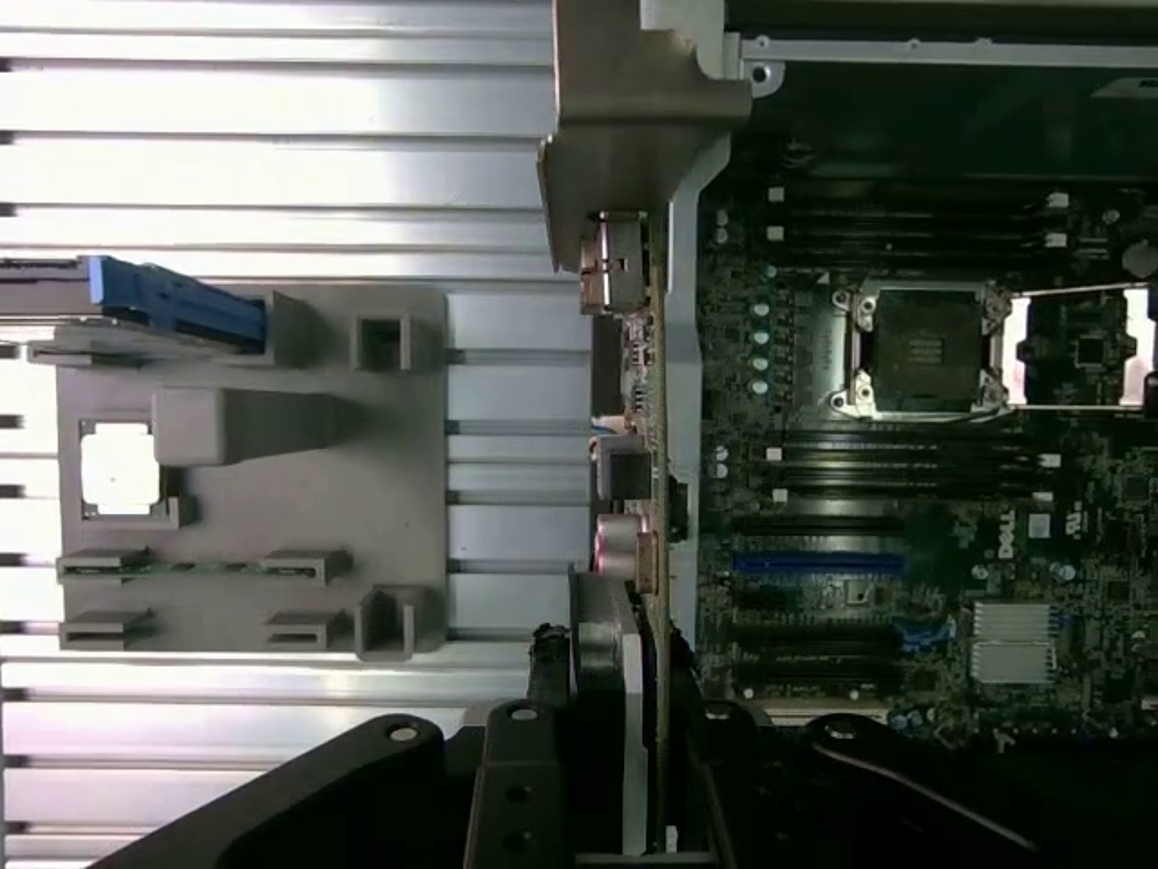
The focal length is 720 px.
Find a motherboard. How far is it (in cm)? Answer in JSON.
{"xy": [930, 507], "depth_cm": 38.7}
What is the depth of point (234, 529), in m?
0.40
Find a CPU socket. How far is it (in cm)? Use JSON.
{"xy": [923, 357], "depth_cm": 38.2}
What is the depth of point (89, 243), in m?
0.40
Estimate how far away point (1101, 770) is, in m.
0.38
